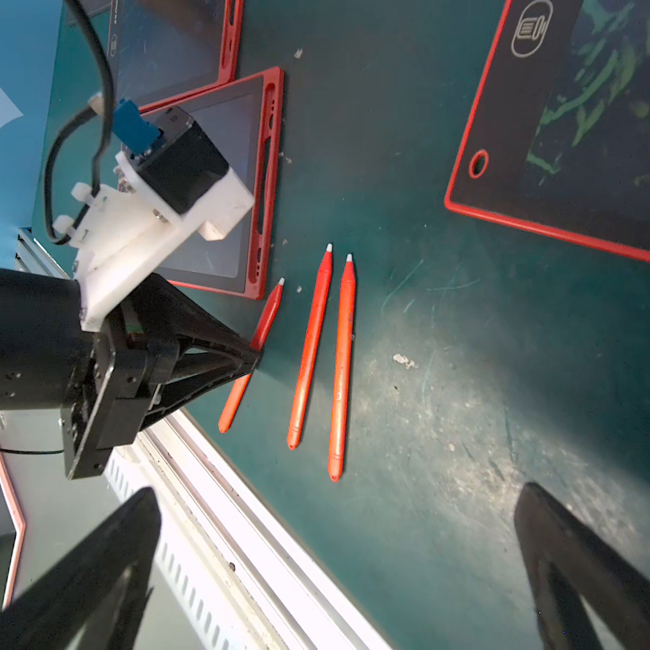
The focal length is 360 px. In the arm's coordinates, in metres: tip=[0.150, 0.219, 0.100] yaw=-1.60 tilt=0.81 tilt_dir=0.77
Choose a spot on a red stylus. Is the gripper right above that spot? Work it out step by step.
Red stylus: pixel (323, 280)
Where the gripper would land: (451, 433)
Gap right in the image ≈ -0.072 m
Gap up in the image ≈ 0.071 m
Image right, in the arm's axes = (cos(yaw), sin(yaw)) = (cos(-1.60), sin(-1.60)) = (-0.029, -1.000)
Image up, in the arm's axes = (-sin(yaw), cos(yaw)) = (1.000, -0.029)
Move = gap right × image right + gap up × image up = -0.072 × (-0.029, -1.000) + 0.071 × (1.000, -0.029) = (0.073, 0.070) m
Goal = tip + move = (0.150, 0.219) + (0.073, 0.070) = (0.223, 0.289) m
Length of the move = √(0.073² + 0.070²) = 0.101 m
Lined up (within 0.02 m)? 0.101 ≥ 0.02, so no
